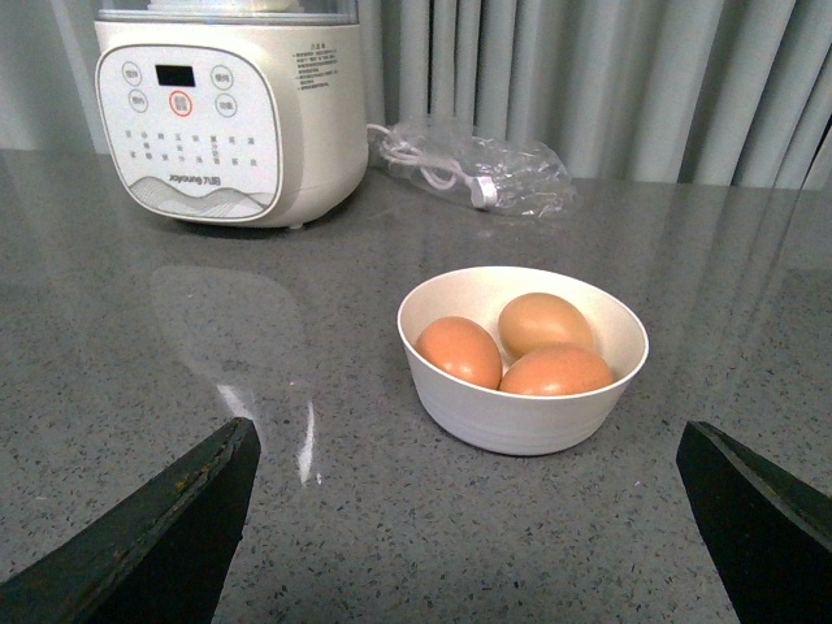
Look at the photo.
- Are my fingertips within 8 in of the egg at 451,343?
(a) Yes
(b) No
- a
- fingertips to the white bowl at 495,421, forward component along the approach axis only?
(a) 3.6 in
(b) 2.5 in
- a
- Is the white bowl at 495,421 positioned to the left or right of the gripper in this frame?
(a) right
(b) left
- a
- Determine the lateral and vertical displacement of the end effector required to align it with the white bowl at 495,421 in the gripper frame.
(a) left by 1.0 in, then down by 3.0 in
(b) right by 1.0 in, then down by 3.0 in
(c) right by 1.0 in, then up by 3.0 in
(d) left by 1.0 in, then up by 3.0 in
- b
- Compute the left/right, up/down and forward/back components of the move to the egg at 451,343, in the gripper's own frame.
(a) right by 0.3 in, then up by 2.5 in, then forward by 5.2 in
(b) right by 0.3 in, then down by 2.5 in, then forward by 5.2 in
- b
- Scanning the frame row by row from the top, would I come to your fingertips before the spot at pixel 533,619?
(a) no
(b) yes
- b
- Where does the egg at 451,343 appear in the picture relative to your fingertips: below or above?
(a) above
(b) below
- a
